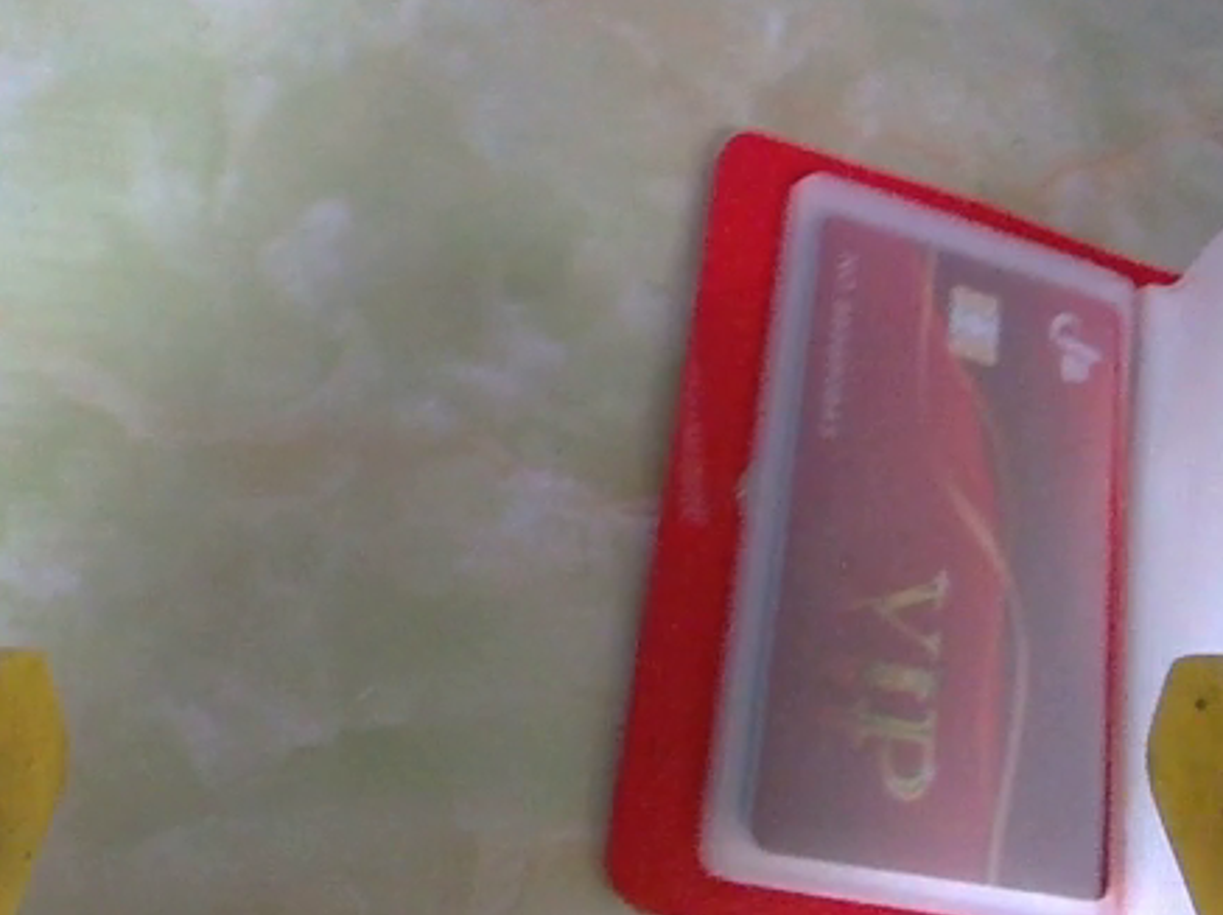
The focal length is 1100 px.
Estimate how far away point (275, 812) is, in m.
0.127
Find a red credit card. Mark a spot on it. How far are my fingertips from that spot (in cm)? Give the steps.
Where the fingertips would meet: pixel (603, 642), depth: about 9.5 cm
Red credit card: pixel (916, 661), depth: about 14.7 cm
Forward = object depth - fingertip depth = 14.7 - 9.5 = 5.2 cm
Right of the fingertips: about 4.3 cm
Down from the fingertips: about 1.9 cm
Distance = sqrt(forward^2 + right^2 + down^2) = sqrt(5.2^2 + 4.3^2 + 1.9^2) = 7.0 cm
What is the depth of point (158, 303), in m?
0.139
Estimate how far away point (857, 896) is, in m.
0.137
